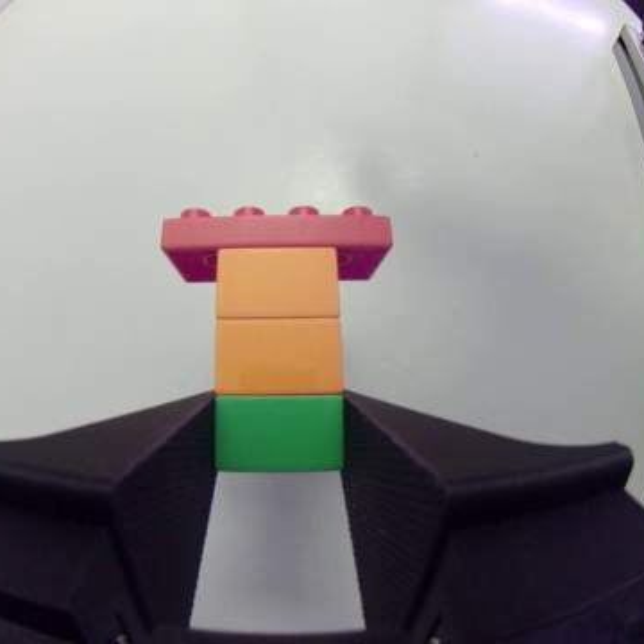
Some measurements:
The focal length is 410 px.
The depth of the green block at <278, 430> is 10 cm.
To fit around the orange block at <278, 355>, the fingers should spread 2 cm.
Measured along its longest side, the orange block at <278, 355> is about 3 cm.
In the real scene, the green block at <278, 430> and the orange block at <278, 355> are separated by 2 cm, point to point.
